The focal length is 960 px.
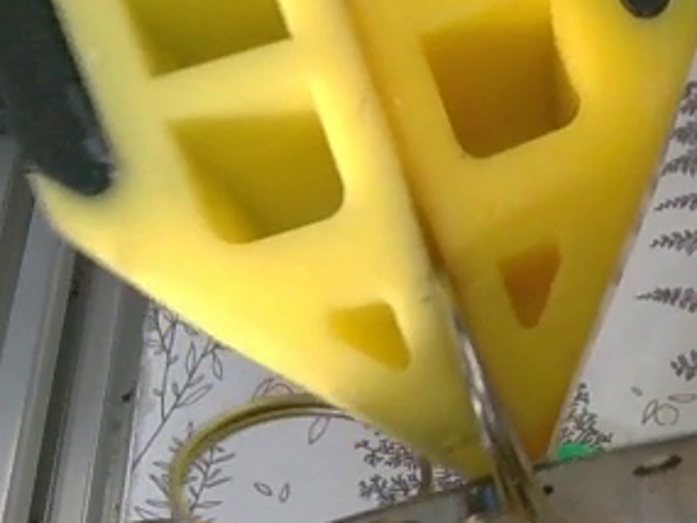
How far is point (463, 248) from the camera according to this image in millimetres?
71

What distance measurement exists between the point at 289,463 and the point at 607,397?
8.2 centimetres

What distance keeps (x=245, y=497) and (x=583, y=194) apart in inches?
7.33

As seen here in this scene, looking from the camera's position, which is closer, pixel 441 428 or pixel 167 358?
pixel 441 428

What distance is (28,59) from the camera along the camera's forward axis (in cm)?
7.3

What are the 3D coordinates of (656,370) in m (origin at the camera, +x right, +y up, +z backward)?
(0.080, -0.028, -0.240)

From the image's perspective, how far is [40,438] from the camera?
0.264 meters

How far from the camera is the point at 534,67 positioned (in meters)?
0.074

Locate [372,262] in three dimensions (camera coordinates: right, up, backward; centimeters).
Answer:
(0.2, 0.0, -7.1)

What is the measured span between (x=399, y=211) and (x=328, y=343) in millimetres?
11

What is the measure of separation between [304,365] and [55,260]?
23.2 cm

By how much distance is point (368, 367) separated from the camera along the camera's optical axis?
0.073 metres

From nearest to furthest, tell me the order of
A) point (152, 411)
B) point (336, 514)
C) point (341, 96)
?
point (341, 96)
point (336, 514)
point (152, 411)

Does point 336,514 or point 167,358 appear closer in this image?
point 336,514

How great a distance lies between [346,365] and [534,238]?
0.056 ft

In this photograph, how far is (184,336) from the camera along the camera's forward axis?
27.0 cm

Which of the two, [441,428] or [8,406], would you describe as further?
[8,406]

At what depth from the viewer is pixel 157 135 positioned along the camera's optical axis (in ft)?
0.236

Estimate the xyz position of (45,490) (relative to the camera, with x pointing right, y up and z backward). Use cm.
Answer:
(-7.5, -5.8, -25.7)

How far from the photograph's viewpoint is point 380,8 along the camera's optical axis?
0.229 ft

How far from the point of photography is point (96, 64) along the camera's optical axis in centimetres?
7.2

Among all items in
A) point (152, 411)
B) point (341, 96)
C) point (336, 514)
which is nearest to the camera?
point (341, 96)
